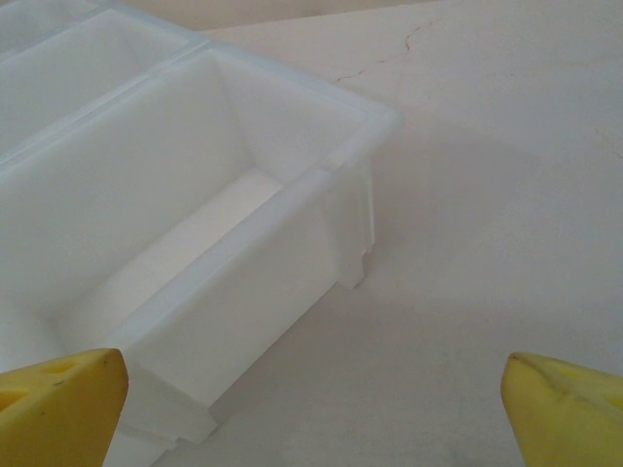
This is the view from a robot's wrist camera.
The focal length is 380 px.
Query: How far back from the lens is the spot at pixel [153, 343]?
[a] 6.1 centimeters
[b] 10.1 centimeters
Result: b
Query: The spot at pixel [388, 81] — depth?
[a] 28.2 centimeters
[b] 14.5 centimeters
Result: a
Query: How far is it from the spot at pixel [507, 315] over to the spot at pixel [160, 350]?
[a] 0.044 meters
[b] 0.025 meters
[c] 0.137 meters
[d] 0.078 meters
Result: c
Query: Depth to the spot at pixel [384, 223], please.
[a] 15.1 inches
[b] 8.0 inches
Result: b
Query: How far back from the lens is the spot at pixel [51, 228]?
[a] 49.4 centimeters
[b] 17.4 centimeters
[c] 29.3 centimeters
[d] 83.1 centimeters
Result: b
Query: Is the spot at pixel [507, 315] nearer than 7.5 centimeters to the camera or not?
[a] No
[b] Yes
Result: a
